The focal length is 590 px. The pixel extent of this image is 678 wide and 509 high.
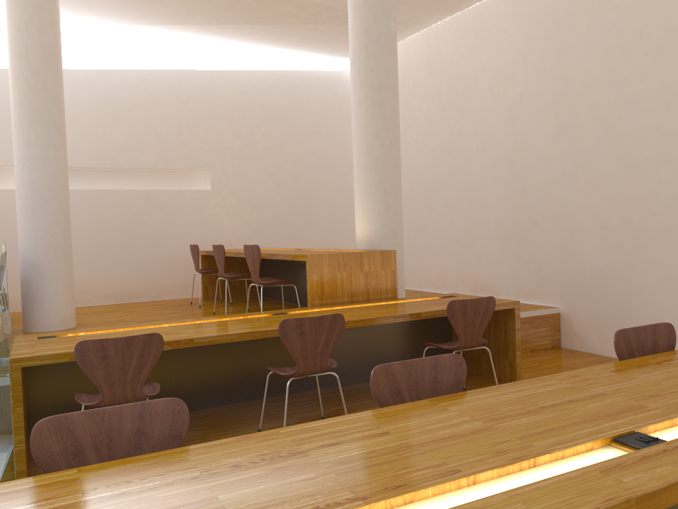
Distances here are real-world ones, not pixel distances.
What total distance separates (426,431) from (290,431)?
0.36 meters

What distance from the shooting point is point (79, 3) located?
611 cm

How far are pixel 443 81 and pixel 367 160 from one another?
2.31 metres

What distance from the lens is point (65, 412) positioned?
11.5 feet

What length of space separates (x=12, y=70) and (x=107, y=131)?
2.03 metres

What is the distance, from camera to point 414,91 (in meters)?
7.34

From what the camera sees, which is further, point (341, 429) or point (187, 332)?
point (187, 332)

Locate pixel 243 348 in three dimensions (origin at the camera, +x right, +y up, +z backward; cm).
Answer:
(-65, -64, -401)

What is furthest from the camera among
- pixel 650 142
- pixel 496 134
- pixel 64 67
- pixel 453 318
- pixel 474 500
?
pixel 64 67

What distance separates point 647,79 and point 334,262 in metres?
2.83

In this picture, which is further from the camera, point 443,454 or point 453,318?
point 453,318

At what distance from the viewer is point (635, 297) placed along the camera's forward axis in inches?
187

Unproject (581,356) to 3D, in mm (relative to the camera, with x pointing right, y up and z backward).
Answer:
(2080, -877, -5033)

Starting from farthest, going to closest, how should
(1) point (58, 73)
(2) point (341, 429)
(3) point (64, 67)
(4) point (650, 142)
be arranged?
(3) point (64, 67), (1) point (58, 73), (4) point (650, 142), (2) point (341, 429)

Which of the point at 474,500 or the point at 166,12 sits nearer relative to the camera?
the point at 474,500

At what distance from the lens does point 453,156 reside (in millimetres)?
6720

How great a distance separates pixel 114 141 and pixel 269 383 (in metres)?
4.35

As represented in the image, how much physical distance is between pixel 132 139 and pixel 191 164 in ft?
2.50

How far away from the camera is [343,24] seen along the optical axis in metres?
6.85

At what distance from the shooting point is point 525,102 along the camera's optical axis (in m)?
5.71

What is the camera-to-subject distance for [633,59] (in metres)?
4.67

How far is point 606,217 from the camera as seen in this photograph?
4.96 metres

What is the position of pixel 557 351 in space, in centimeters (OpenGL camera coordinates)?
(197, -87, -528)
